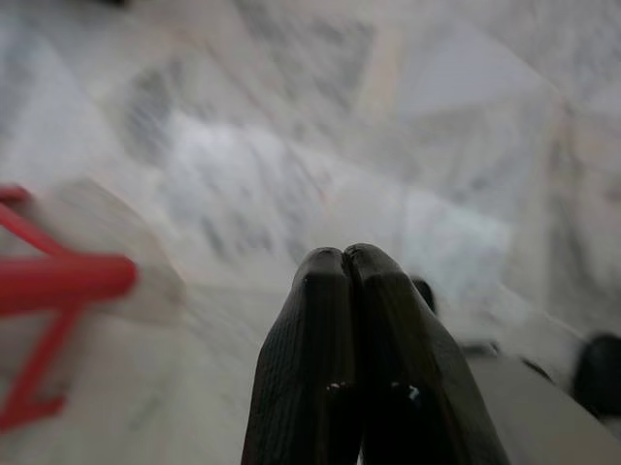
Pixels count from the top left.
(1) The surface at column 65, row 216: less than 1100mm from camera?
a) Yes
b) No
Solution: a
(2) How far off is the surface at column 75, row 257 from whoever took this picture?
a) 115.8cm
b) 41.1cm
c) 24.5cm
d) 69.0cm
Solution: d
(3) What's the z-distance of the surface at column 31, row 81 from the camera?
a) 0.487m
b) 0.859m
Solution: b
